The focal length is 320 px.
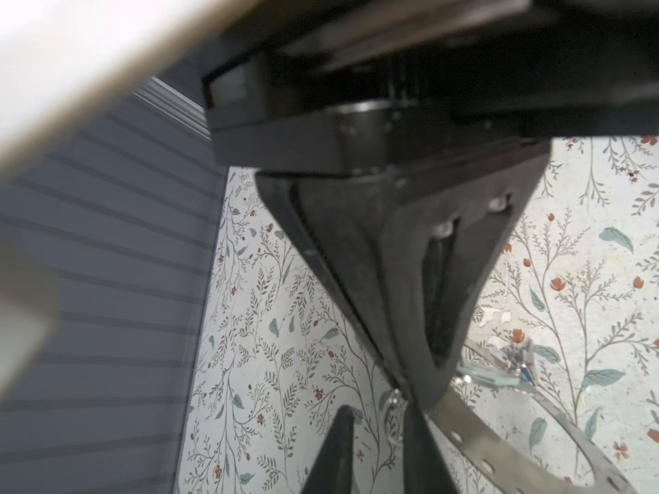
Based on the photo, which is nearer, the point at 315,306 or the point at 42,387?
the point at 315,306

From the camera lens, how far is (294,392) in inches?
17.41

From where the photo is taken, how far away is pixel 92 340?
0.56 meters

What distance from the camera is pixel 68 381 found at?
20.87 inches

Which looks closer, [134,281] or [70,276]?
[70,276]

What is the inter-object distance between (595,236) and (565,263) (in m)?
0.03

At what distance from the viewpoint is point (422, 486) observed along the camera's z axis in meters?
0.06

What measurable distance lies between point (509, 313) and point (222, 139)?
0.29 meters

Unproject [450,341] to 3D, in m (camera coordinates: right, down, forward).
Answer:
(0.037, 0.027, 0.093)

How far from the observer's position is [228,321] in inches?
23.45

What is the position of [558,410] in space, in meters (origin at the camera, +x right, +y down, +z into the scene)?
(0.184, 0.123, 0.232)

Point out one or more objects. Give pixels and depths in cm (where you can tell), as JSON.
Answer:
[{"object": "pale tag", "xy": [486, 376]}, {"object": "keys", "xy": [518, 355], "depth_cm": 26.8}, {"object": "keyring", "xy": [534, 458]}]

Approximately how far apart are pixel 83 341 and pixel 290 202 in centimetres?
62.2

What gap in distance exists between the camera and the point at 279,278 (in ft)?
1.76

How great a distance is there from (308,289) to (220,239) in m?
0.30

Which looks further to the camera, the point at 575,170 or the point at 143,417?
the point at 143,417

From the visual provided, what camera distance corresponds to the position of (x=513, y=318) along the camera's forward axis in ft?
0.92

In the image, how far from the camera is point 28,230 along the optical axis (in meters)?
0.53
